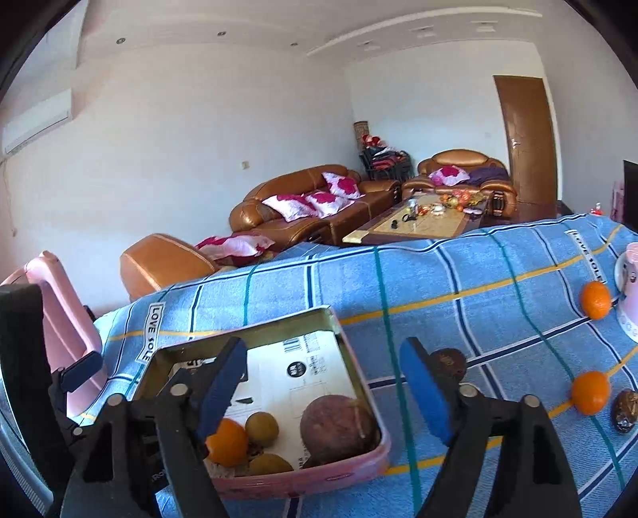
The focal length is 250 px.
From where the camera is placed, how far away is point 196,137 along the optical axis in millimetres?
1915

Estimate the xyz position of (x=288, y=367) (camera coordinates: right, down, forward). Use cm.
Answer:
(-3.2, 8.9, 22.2)

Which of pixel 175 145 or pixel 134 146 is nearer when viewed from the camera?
pixel 134 146

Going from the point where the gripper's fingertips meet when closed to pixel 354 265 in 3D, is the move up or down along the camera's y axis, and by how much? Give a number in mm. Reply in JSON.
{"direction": "up", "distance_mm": 47}

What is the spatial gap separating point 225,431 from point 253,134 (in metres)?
2.921

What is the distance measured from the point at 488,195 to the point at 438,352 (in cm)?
292.8

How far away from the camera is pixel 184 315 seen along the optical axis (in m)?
0.284

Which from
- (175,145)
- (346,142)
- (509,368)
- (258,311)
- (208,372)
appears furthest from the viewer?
(346,142)

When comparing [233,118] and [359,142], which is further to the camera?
[359,142]

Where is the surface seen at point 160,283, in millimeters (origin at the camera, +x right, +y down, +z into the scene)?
(-644, 34, 833)

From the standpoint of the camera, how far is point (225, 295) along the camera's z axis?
0.952 feet

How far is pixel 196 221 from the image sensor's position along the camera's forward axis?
209.6 cm

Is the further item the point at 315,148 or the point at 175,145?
the point at 315,148

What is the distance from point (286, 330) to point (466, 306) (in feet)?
0.609

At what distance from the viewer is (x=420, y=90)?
2864 millimetres

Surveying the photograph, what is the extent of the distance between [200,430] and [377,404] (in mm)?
147

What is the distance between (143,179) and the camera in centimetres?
162.5

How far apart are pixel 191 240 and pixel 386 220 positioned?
5.749 ft

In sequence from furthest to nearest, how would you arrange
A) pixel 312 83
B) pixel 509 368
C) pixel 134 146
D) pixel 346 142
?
pixel 346 142 → pixel 312 83 → pixel 134 146 → pixel 509 368

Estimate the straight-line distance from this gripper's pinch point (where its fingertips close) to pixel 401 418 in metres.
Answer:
0.094

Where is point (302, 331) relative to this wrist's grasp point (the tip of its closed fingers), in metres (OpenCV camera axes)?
(-0.020, 0.020, 0.110)

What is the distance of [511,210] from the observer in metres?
2.161

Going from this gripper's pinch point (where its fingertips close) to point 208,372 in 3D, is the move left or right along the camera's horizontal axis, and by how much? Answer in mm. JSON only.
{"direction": "left", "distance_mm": 45}

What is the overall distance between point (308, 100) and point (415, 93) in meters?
1.753

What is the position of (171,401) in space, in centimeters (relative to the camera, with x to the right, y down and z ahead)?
(-5.1, 4.3, 6.4)

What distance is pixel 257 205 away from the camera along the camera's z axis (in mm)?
2246

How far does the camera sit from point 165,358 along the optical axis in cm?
21.9
